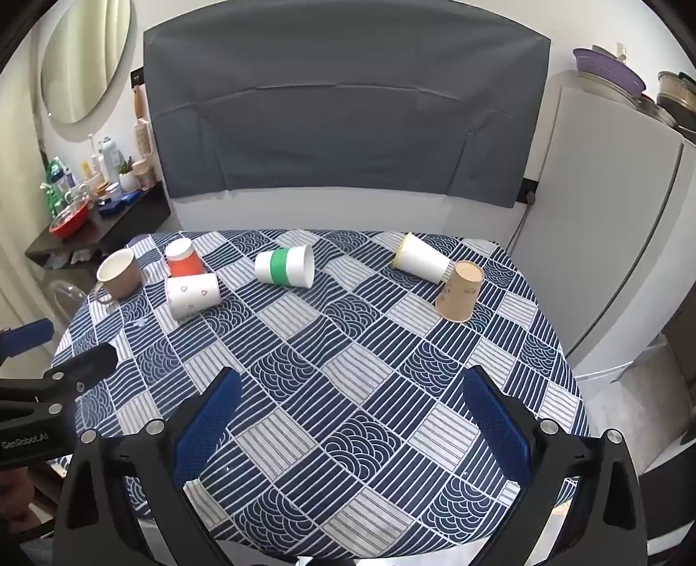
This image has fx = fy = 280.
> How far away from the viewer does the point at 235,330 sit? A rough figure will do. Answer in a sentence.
The depth of the point at 235,330 is 40 cm.
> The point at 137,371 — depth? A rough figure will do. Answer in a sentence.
The camera is separated from the point at 137,371 by 32 cm.
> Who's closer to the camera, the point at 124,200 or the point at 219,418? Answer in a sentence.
Of the point at 219,418 and the point at 124,200, the one nearer the lens is the point at 219,418.
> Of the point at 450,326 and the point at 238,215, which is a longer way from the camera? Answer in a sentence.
Checking the point at 450,326 against the point at 238,215, the farther from the camera turns out to be the point at 238,215.
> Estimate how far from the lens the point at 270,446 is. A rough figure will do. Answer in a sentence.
The z-distance from the camera to the point at 270,446 is 28 cm.
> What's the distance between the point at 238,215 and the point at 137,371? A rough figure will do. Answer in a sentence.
The distance from the point at 238,215 to the point at 137,371 is 62 cm.
